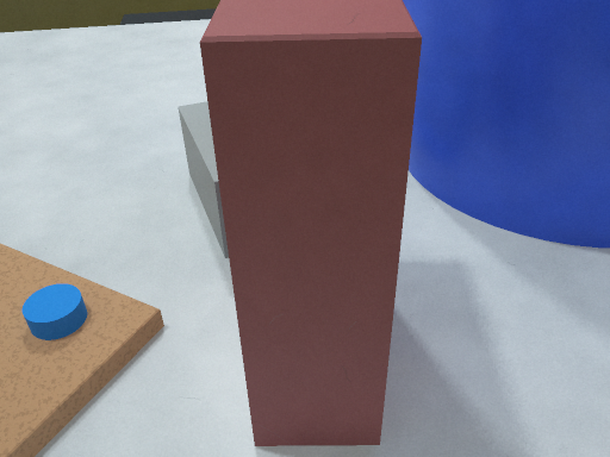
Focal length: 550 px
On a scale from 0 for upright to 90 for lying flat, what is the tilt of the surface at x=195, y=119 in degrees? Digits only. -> 90
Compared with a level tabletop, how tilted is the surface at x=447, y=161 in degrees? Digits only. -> 81
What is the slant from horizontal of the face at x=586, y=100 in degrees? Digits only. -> 85
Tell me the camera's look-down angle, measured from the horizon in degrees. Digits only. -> 36
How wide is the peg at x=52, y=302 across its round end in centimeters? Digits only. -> 2.1
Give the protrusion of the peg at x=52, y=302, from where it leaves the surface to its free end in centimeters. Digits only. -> 0.9
